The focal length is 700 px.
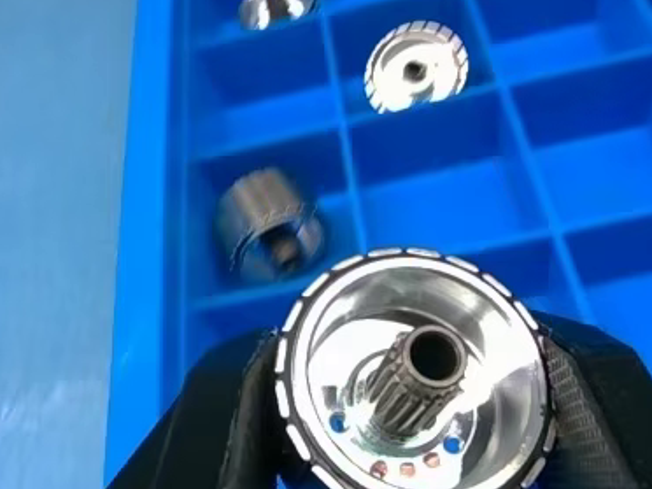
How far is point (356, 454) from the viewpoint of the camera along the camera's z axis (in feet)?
0.284

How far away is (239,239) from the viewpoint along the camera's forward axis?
212 mm

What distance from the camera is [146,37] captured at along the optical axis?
23.4cm

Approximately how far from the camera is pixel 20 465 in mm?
232

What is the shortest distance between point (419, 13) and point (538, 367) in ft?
0.627

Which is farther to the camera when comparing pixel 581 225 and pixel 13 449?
pixel 13 449

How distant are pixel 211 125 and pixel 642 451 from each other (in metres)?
0.206

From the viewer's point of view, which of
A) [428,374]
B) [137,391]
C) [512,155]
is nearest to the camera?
[428,374]

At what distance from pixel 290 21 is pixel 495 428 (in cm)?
19.8

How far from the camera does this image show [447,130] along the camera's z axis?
227 millimetres

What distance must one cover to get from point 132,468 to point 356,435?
0.101 feet

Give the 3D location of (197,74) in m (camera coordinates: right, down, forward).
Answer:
(-0.046, -0.061, 0.246)

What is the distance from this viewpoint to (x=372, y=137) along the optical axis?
0.740ft

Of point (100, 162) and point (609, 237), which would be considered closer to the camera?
point (609, 237)

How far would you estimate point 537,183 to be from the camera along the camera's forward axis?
0.203m

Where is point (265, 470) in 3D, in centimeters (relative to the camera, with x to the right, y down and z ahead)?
(-0.7, 2.8, 8.4)

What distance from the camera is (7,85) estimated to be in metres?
0.344

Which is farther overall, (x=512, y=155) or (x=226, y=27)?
(x=226, y=27)

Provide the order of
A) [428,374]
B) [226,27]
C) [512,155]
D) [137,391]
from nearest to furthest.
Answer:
[428,374] < [137,391] < [512,155] < [226,27]

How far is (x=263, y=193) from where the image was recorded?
0.214 metres

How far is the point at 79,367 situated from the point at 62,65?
0.560ft

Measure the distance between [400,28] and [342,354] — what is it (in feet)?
0.581

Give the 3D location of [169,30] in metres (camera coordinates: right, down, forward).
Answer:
(-0.053, -0.072, 0.232)
